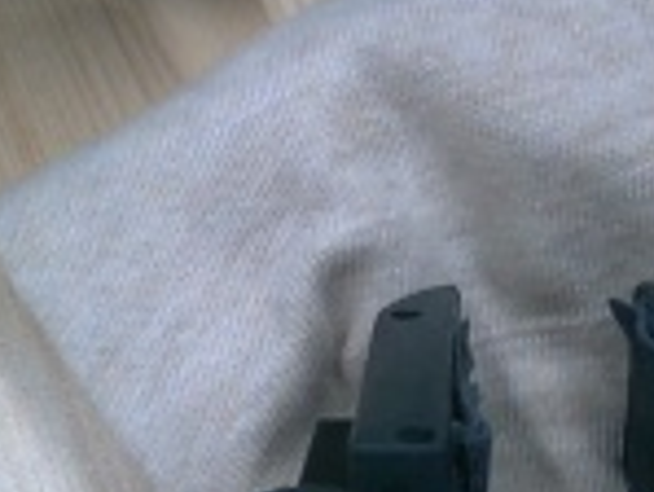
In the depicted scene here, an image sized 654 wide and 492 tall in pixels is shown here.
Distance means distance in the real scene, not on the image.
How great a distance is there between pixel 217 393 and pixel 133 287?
0.57 inches

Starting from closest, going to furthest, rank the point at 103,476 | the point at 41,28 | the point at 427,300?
the point at 427,300
the point at 103,476
the point at 41,28

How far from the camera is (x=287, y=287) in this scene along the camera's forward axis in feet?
0.326

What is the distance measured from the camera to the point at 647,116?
0.092 meters

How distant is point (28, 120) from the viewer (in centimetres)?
14.9

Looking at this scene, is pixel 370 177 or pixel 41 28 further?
pixel 41 28

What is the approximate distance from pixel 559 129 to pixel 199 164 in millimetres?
37

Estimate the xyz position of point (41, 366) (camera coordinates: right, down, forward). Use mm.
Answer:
(-36, 16, 129)

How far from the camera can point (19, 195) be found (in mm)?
108

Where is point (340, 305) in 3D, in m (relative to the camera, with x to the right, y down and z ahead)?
(0.002, 0.006, 0.100)

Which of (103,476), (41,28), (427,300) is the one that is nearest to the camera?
(427,300)

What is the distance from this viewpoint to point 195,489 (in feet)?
0.316

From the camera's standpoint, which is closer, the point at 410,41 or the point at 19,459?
the point at 410,41

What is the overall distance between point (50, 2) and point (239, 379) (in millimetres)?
87

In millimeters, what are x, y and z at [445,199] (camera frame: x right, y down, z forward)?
(12, -5, 98)

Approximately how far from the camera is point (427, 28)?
0.099m

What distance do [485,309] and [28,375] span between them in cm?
6.4

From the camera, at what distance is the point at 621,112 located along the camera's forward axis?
9.3cm

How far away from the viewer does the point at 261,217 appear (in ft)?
0.332

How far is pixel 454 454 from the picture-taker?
0.228ft
